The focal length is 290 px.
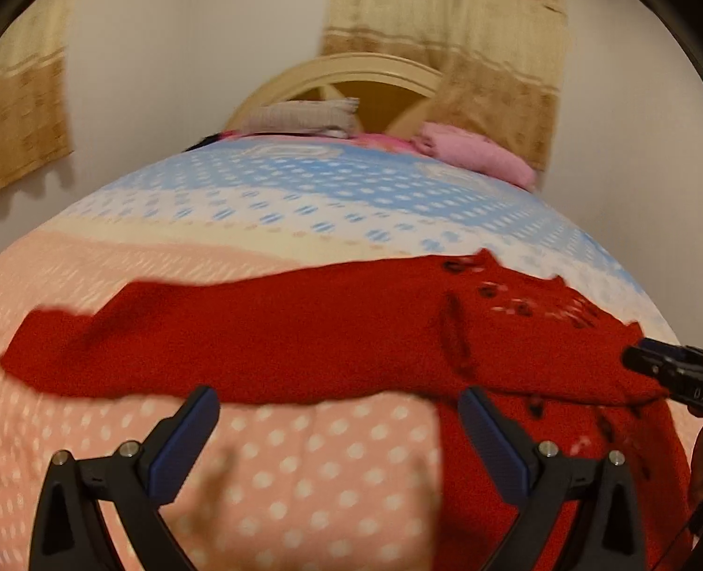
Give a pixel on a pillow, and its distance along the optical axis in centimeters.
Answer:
(477, 154), 110.1 centimeters

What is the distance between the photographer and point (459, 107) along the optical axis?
1347 millimetres

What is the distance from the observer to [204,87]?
4.720ft

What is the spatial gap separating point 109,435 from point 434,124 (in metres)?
1.75

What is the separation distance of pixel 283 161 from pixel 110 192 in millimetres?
474

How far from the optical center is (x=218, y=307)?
224 mm

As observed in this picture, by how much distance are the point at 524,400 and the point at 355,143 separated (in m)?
1.23

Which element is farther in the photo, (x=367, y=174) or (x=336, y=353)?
(x=367, y=174)

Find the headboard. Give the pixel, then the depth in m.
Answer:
(345, 69), 1.334 m

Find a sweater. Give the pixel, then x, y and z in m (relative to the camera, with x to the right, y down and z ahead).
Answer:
(297, 332), at (-0.041, 0.036, 0.215)

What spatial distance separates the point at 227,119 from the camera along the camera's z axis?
1.56m

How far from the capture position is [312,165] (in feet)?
2.36

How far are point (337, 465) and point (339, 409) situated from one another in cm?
4.0

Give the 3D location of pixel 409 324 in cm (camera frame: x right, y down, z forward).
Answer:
(4.9, 3.3, 23.6)

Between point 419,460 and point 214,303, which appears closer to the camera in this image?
point 419,460

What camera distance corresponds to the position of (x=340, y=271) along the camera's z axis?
290 mm

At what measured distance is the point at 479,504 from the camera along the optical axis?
11.5 cm

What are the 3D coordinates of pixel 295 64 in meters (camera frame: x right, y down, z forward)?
(-0.315, -1.360, 1.352)

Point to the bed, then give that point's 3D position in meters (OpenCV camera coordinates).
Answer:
[297,210], at (-0.080, -0.114, 0.418)

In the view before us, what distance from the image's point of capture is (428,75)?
129.0 cm

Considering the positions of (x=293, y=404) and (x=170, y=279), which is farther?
(x=170, y=279)
